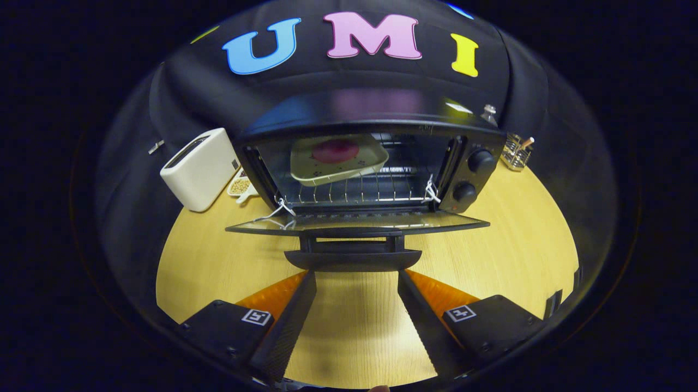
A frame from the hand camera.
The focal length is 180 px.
Report the depth value at the pale tray seen at (338, 158). (in cm) Number only.
29.0
What's the depth of pixel (387, 334) in this frame? (in cm) Number only.
16.7
How far from the camera would you say pixel (251, 287) is? (in cm) Number only.
21.9
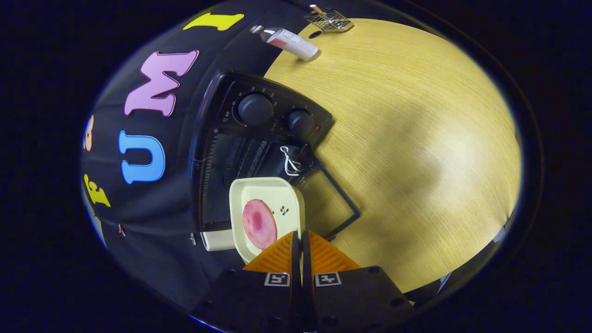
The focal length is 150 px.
Report the depth value at the wooden table seen at (416, 138). (in cm) Number only.
15.8
What's the depth of pixel (303, 174) in this frame? (in cm) Number only.
28.7
How far from the camera would you say pixel (196, 212) is? (in cm) Number only.
22.9
